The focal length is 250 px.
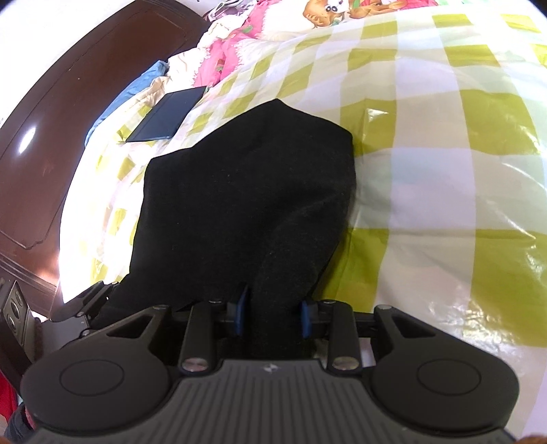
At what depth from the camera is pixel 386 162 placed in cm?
14.1

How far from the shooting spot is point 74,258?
50.6cm

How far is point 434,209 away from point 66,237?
78.3 centimetres

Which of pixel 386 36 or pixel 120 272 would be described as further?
pixel 120 272

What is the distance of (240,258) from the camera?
14.7cm

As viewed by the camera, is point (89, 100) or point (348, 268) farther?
point (89, 100)

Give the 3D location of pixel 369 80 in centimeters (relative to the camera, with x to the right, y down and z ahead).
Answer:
(8.5, -12.8, 18.6)

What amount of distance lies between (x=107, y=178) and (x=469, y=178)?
62.4 centimetres

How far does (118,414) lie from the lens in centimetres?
3.4

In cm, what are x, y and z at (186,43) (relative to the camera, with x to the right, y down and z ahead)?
(-41.2, -89.6, 96.6)

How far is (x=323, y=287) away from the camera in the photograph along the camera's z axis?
0.144 metres

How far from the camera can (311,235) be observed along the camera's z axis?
0.419ft

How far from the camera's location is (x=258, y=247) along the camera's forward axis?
0.143m

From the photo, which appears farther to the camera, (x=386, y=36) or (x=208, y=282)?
(x=386, y=36)

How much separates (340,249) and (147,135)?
0.589 metres

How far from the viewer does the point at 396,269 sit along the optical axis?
118mm

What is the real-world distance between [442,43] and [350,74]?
0.107 meters

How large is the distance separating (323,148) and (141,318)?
13.6 cm

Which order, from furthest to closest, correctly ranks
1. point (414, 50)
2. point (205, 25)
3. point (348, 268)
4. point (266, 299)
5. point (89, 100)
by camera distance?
1. point (205, 25)
2. point (89, 100)
3. point (414, 50)
4. point (348, 268)
5. point (266, 299)

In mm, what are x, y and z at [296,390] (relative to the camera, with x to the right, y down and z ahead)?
(5, 35, 47)

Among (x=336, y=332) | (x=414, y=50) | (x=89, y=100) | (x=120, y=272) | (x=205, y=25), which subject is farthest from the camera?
(x=205, y=25)

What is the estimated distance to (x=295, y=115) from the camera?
17.4 cm
